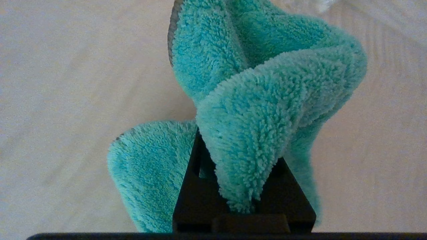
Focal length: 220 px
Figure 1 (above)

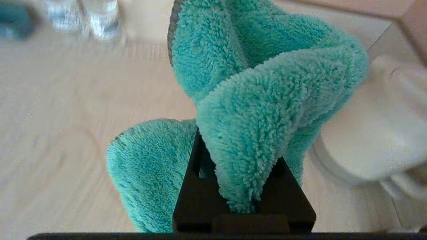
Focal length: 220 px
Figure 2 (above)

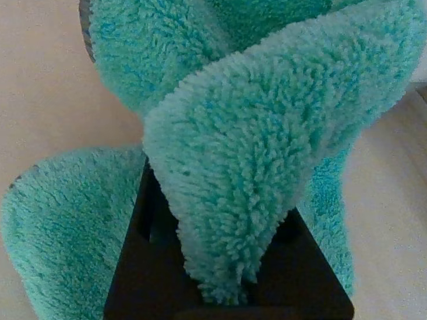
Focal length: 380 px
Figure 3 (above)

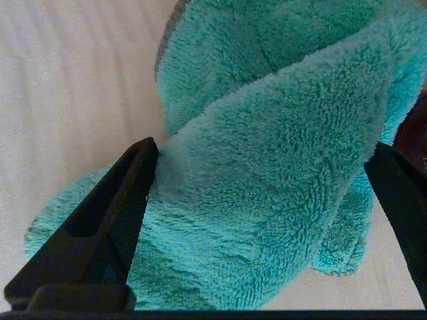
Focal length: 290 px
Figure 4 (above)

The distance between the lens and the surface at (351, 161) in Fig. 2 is 33.1 cm.
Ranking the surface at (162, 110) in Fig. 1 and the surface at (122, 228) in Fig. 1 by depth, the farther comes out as the surface at (162, 110) in Fig. 1.
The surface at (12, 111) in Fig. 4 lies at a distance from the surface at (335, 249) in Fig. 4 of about 17.3 cm.
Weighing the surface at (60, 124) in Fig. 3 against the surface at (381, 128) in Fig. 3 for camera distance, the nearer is the surface at (60, 124) in Fig. 3.
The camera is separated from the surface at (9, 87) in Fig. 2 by 41.5 cm.
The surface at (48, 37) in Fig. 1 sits 16.6 cm from the camera.
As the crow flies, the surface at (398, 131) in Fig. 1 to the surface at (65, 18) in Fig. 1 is 32.3 cm.
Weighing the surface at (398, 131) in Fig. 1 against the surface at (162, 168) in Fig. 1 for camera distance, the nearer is the surface at (162, 168) in Fig. 1.
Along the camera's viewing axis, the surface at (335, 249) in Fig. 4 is 13.4 cm out.
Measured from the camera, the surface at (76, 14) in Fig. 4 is 15.1 cm away.
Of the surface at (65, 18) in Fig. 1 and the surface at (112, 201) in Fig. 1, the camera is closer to the surface at (112, 201) in Fig. 1.
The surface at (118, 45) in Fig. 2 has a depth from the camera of 51.2 cm.
